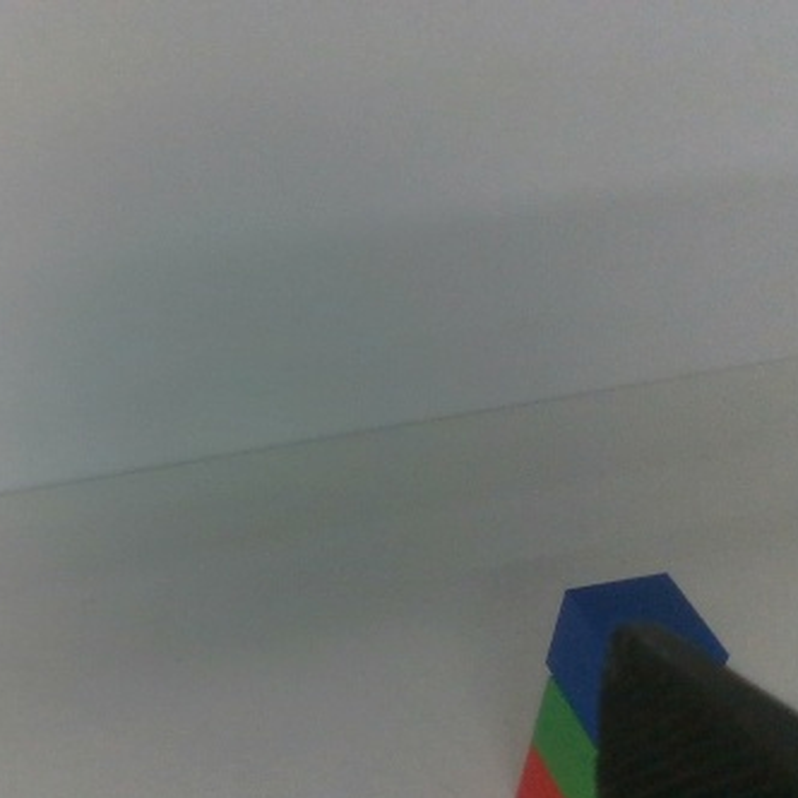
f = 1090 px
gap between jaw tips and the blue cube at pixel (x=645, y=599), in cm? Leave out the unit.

39.7

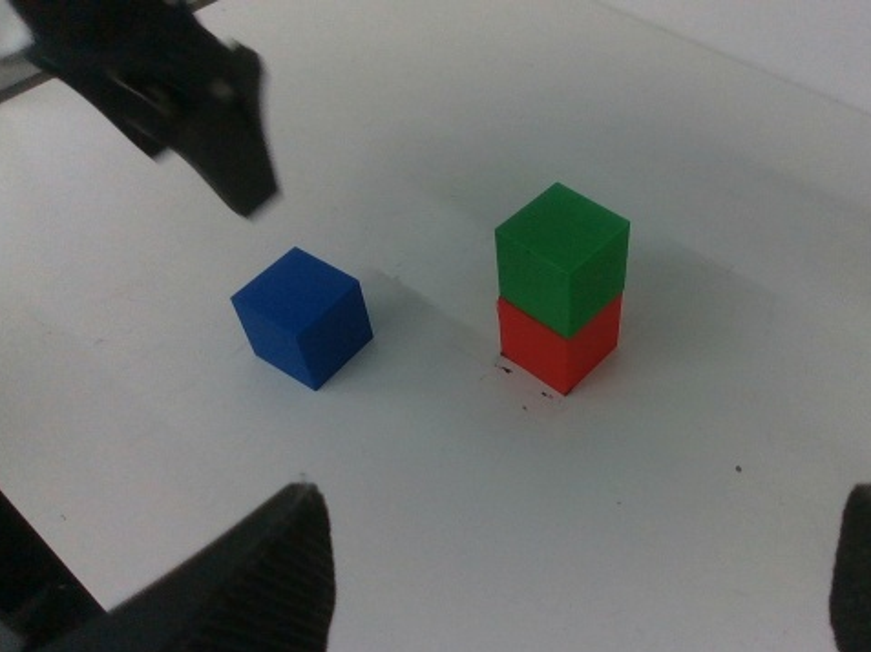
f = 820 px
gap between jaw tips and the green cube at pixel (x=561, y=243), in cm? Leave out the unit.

29.8

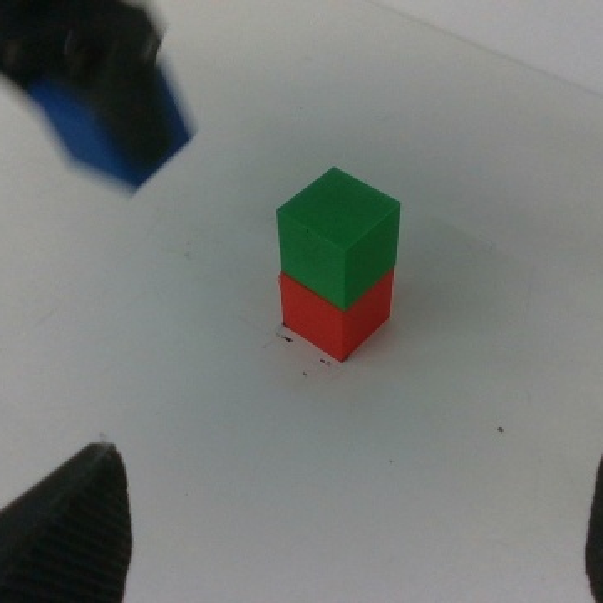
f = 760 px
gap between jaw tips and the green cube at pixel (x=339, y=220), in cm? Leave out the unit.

29.9

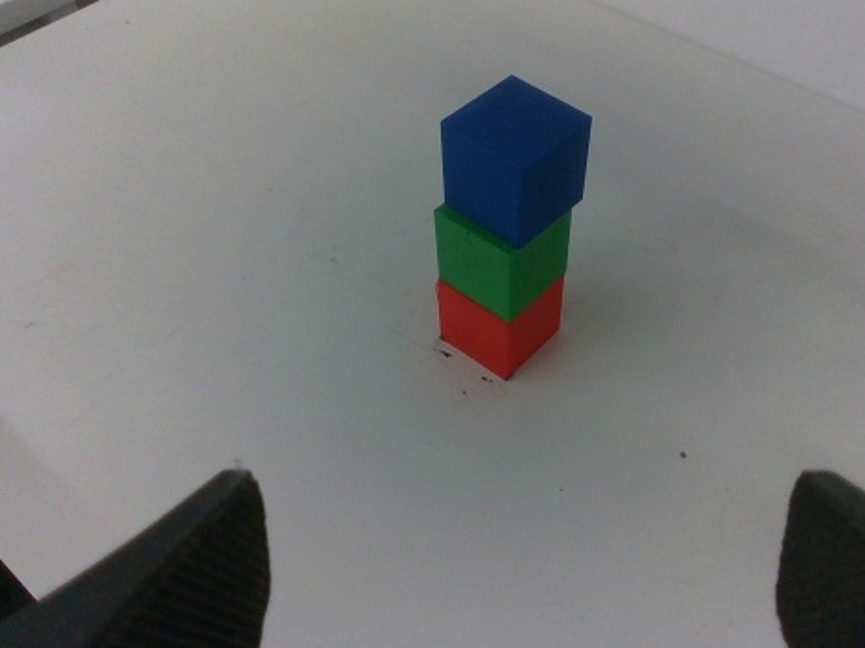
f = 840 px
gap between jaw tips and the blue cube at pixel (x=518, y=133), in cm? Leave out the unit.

27.8

